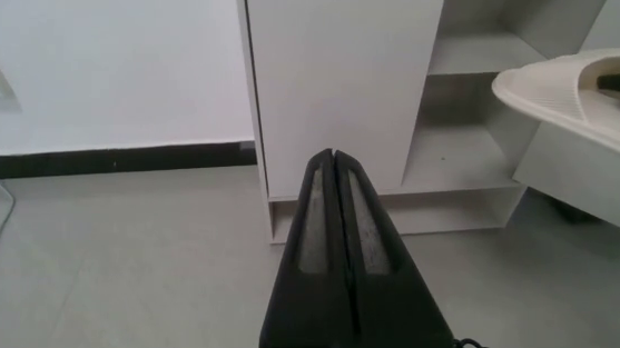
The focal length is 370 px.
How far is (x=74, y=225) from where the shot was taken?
0.844 metres

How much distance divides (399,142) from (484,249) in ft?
1.204

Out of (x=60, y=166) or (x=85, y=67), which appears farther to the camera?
(x=60, y=166)

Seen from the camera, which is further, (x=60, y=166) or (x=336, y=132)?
(x=60, y=166)

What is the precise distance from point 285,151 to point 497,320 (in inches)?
20.52

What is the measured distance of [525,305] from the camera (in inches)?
28.49

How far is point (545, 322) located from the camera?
0.698m

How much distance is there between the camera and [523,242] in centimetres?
83.3

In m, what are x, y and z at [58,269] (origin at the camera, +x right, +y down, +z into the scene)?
(-0.542, 0.206, 0.760)

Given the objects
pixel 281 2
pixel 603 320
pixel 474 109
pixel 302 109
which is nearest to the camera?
pixel 281 2

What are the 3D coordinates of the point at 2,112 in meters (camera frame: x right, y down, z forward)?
(-0.730, -0.146, 0.840)

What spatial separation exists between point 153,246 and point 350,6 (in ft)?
2.125

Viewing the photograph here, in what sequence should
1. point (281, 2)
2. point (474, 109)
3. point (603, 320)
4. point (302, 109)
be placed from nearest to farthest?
1. point (281, 2)
2. point (302, 109)
3. point (603, 320)
4. point (474, 109)

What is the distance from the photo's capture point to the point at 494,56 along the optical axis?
0.655 m

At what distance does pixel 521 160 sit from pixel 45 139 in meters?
1.103

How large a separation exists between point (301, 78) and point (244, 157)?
18.71 inches

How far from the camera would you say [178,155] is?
0.954 m

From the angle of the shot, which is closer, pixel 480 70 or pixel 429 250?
pixel 480 70

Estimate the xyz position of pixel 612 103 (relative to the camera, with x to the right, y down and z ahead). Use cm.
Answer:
(28.4, -6.6, 34.4)

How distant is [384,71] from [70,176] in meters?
0.872

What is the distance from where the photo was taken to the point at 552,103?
35.1cm

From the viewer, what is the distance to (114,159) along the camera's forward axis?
94.1 cm

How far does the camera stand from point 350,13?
494mm
